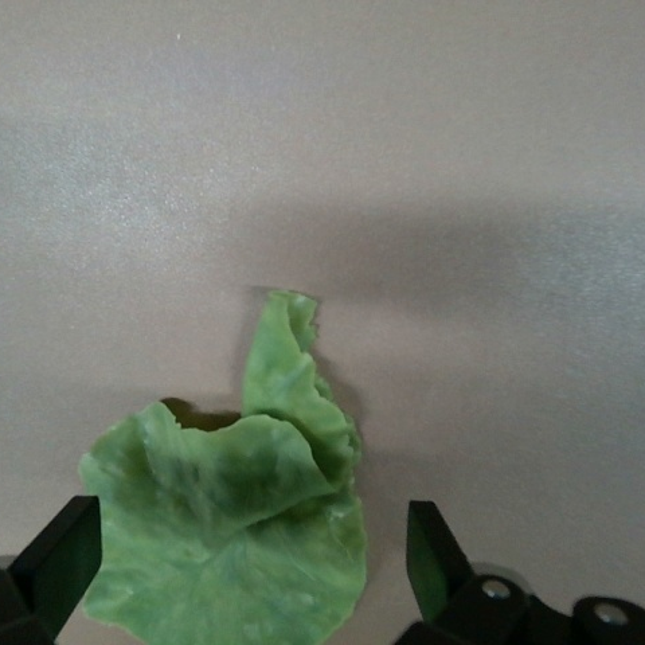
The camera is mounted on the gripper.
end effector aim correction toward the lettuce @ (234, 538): 8 mm left, 12 mm down
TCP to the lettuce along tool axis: 15 mm
